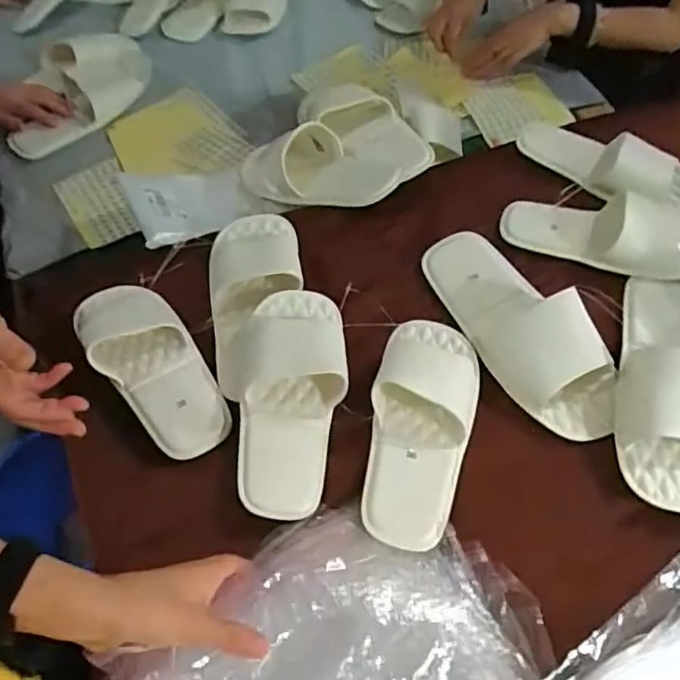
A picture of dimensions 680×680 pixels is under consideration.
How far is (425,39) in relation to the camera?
104.6cm

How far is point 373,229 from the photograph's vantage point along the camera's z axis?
743mm

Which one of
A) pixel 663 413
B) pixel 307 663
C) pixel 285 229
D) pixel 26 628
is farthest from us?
pixel 285 229

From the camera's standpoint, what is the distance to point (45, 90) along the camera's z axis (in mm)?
970

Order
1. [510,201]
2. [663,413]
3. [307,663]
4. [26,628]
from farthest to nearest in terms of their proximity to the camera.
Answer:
[510,201] > [663,413] > [307,663] > [26,628]

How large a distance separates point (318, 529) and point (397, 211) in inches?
15.98

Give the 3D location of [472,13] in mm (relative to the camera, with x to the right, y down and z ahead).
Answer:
(237, -583, 1077)

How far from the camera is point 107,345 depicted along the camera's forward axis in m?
0.62

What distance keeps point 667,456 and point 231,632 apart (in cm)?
41.7

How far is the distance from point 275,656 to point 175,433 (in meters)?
0.23

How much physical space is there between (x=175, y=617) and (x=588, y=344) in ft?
1.42

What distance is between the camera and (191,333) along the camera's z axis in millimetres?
630

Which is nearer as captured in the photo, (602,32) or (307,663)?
(307,663)

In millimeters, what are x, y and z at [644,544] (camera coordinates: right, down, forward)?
(270, 181, 535)

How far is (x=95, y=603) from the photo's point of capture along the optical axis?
1.275 ft

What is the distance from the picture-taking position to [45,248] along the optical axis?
83.3 centimetres

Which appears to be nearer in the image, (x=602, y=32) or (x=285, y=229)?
(x=285, y=229)

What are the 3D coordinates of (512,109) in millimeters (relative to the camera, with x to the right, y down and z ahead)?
(291, -389, 1018)

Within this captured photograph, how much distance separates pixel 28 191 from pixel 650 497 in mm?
887

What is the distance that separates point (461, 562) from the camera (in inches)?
20.68

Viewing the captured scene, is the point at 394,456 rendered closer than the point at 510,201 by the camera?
Yes

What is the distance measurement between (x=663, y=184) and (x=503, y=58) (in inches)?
16.60

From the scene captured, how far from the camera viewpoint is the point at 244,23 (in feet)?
3.60
